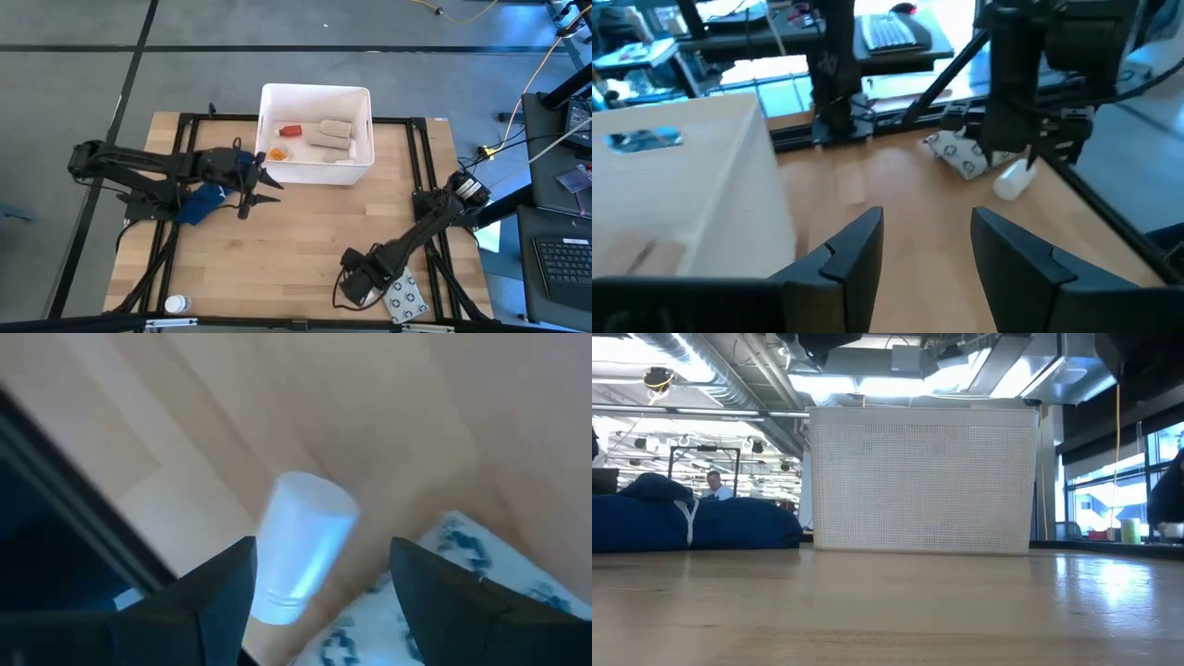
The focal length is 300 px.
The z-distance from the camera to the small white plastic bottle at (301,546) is 12.9 cm.
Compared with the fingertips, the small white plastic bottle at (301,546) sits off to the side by 0.8 cm to the left.
